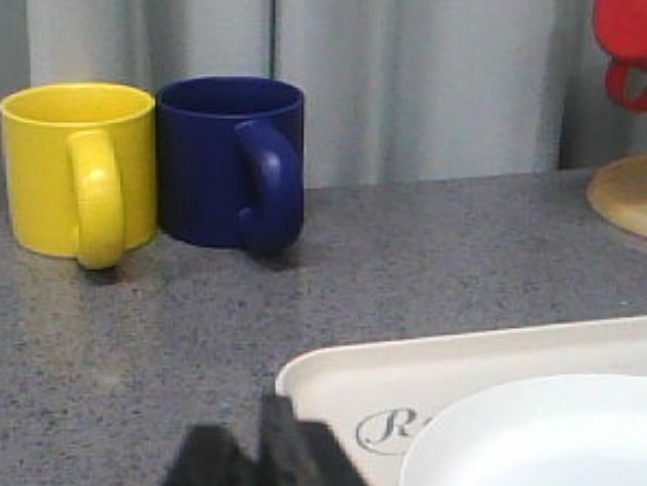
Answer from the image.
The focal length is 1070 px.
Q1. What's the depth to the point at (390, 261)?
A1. 24.1in

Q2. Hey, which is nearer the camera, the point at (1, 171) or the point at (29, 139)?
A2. The point at (29, 139)

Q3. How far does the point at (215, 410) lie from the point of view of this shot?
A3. 18.2in

